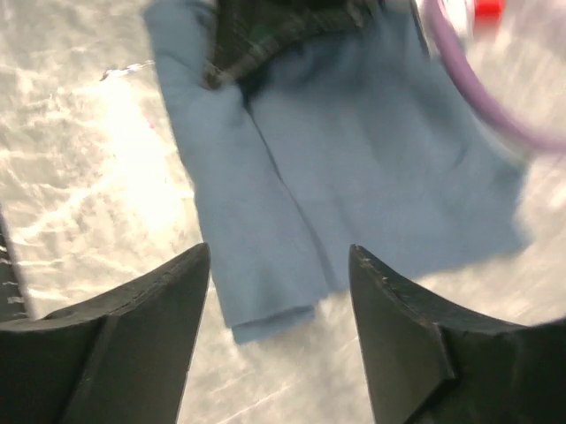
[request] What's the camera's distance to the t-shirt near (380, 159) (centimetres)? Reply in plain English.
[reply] 28.4 centimetres from the camera.
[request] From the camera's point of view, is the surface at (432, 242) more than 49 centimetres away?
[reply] No
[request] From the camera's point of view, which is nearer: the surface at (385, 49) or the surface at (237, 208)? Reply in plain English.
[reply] That's the surface at (237, 208).
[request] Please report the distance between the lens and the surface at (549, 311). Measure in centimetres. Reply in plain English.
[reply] The camera is 27.7 centimetres from the surface at (549, 311).
